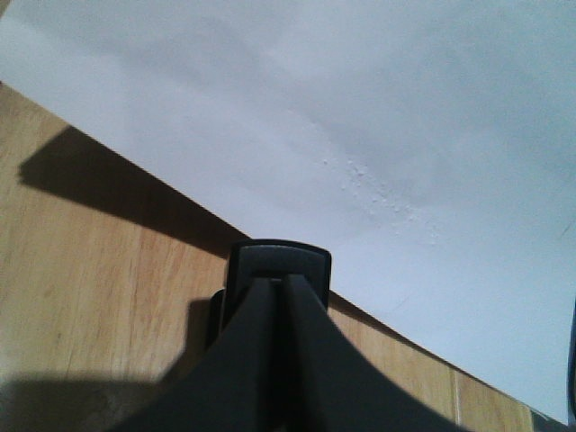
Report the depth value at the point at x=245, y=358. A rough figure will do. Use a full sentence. The range from the camera to the point at x=245, y=358 is 8 cm.
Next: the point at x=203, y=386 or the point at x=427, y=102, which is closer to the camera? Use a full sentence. Looking at the point at x=203, y=386 and the point at x=427, y=102, what sits nearer the lens is the point at x=203, y=386.
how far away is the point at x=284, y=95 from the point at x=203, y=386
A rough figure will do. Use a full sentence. The point at x=203, y=386 and the point at x=284, y=95 sit about 14 cm from each other.
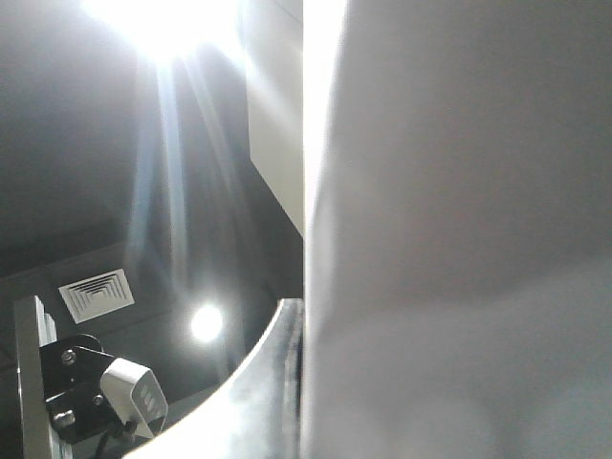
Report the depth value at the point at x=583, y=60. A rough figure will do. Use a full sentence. The range from the camera to the point at x=583, y=60 is 7 cm.
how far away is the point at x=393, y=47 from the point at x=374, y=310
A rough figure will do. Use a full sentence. The point at x=374, y=310 and the point at x=393, y=47 sit about 4 cm from each other.
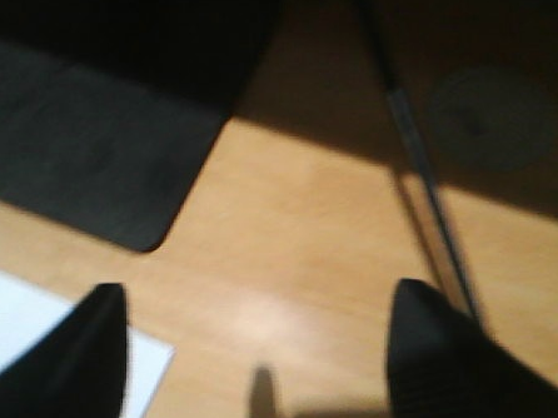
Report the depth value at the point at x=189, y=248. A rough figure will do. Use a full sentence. The range from the camera to the point at x=189, y=248 is 28 cm.
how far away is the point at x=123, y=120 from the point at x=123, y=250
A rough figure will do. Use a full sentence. The point at x=123, y=250 and the point at x=123, y=120 sit about 7 cm from each other.
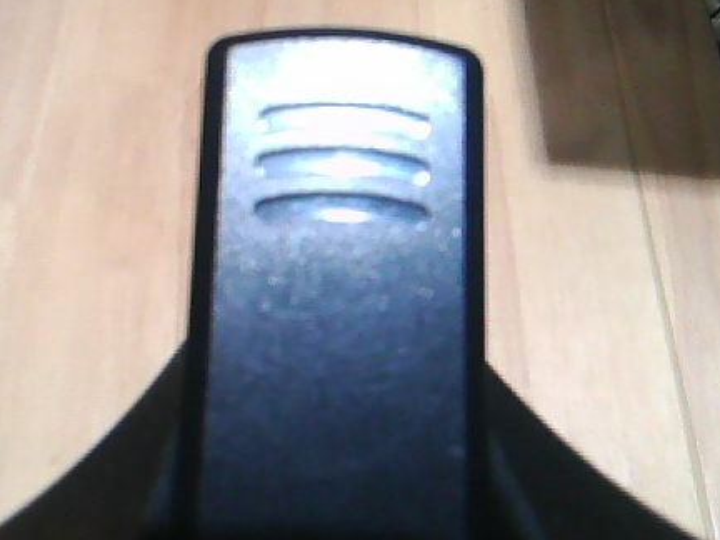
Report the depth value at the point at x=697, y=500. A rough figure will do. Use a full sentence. The range from the camera to the point at x=697, y=500 is 24 cm.
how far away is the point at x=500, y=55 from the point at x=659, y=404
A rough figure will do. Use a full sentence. The point at x=659, y=404 and the point at x=500, y=55 sit about 14 cm from each other.
